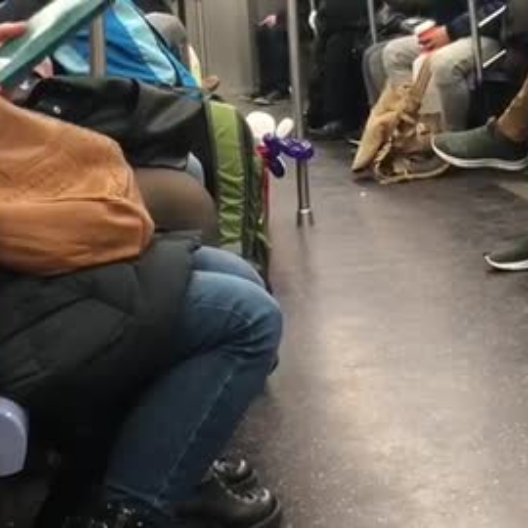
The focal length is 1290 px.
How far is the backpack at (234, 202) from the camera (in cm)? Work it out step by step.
Endpoints: (210, 98), (268, 283)
Actual size: about 35.6 cm
Apparent size = sqrt((268 - 210)^2 + (283 - 98)^2) = 194 px
Distance from the camera = focal length * actual size / apparent size = 1290 * 35.6 / 194 = 236.7 cm
